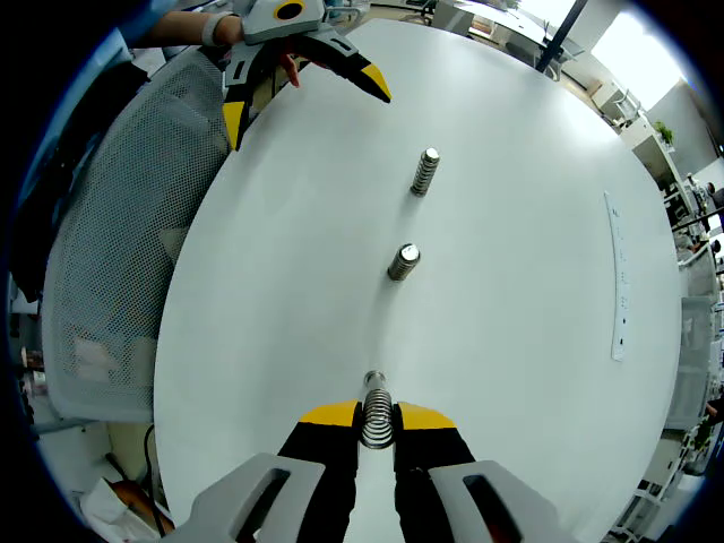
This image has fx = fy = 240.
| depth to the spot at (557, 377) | 0.200 m |
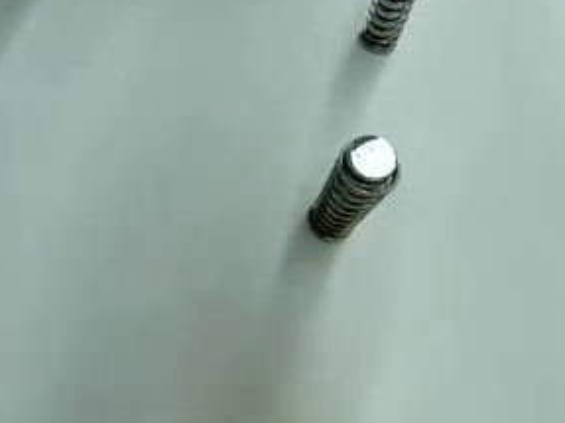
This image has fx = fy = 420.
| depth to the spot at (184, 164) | 0.155 m |
